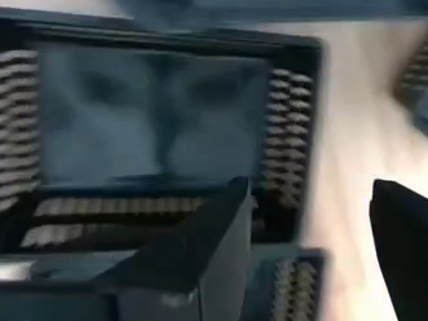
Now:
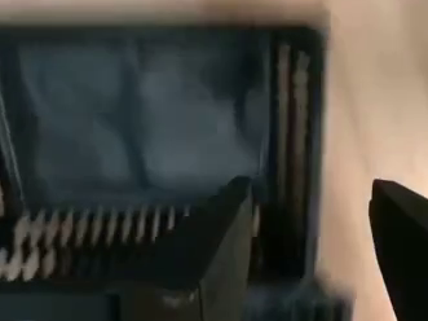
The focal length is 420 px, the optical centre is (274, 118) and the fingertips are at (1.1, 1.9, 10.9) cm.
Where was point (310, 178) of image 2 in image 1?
[304, 166]
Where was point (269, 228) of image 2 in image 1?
[263, 206]
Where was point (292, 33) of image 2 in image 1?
[296, 51]
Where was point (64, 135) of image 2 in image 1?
[96, 125]
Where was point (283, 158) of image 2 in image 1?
[278, 150]
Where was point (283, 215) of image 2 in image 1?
[276, 193]
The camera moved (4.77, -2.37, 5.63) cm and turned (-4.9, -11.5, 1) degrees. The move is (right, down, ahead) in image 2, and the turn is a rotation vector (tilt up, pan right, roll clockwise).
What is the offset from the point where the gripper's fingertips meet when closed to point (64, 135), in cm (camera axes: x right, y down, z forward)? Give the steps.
In image 1: (96, 125)
Lens distortion: small
Corrected for the turn = (96, 125) rotated by (4.9, 11.5, -1) degrees = (188, 92)
Shift in x = 188 − 64 = 124 px
Pixels from centre = 188 − 274 = -86 px
Depth = (focal length × move right − pixels from centre × move ahead) ÷ shift = (420 × 4.77 − (-86) × 5.63) ÷ 124 = (2003.4 − (-484.18)) ÷ 124 = 2487.58 ÷ 124 = 20.1 cm
Right of the camera = (x − centre x) × depth ÷ focal length = (64 − 274) × 20.1 ÷ 420 = -10.1 cm
Down from the camera = (y − centre y) × depth ÷ focal length = (135 − 118) × 20.1 ÷ 420 = 0.8 cm
Offset = (right, down, depth) − fingertips = (-10.1, 0.8, 20.1) − (1.1, 1.9, 10.9) = (-11.2, -1.1, 9.2) cm
Between the fingers? no
